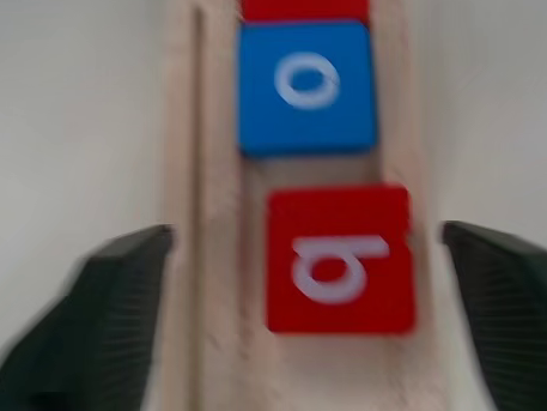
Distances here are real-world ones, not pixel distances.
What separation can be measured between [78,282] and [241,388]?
4.6cm

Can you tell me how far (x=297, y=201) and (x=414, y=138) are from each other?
0.034m

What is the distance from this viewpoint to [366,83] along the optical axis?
0.350 feet

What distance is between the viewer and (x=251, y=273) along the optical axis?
0.357 ft

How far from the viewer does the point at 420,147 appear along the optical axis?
4.66 inches

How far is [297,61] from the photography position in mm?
109

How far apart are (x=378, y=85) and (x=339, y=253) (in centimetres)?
4.1

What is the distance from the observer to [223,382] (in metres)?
0.099

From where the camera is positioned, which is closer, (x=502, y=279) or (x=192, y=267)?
(x=502, y=279)

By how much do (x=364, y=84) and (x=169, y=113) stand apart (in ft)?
0.158

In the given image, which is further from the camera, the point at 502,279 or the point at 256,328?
the point at 256,328

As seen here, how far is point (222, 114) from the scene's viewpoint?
0.379 ft

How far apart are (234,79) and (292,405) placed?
7.7 centimetres

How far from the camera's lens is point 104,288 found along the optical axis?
0.071 m

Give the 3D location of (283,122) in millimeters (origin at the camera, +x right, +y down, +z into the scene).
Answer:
(2, -18, 106)

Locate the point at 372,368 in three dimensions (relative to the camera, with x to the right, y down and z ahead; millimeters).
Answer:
(22, 36, 104)

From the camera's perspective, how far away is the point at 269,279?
3.84 inches

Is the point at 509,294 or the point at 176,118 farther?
the point at 176,118

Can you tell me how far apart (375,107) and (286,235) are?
37 millimetres

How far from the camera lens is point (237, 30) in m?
0.118

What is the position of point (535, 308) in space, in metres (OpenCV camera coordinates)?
(0.039, 0.015, 0.068)
